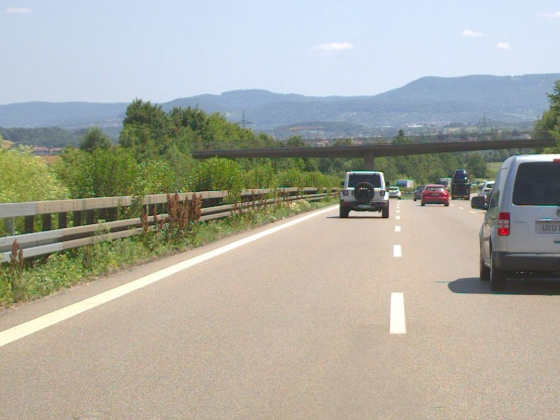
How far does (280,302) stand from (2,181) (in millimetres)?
5536

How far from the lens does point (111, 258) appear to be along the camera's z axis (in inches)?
1091

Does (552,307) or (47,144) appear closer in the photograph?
(552,307)

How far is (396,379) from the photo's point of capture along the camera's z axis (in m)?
13.7

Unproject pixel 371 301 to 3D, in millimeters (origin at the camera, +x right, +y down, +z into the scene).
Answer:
(1081, 1079, 22011)

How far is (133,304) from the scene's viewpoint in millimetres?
21625

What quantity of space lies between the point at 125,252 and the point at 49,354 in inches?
536

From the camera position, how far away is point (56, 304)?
21.2 meters

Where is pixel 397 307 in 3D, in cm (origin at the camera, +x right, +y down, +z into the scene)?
(132, 109, 2098)

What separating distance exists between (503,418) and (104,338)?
20.5 feet

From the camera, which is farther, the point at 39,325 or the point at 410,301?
the point at 410,301

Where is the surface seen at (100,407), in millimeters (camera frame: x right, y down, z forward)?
(-1166, 1269, 12116)

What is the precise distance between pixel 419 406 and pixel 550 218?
10649 mm

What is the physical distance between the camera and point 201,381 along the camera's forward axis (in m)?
13.6

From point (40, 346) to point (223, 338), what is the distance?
5.69 feet

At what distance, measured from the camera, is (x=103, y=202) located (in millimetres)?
30372

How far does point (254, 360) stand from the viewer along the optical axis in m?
15.1

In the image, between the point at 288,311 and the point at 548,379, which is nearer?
the point at 548,379

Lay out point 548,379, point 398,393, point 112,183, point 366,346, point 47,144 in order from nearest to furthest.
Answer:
point 398,393 → point 548,379 → point 366,346 → point 47,144 → point 112,183

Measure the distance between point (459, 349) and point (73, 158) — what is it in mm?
18760

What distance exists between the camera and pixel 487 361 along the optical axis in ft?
49.8

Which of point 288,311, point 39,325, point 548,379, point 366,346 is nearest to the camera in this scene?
point 548,379

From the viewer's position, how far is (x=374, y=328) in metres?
18.2
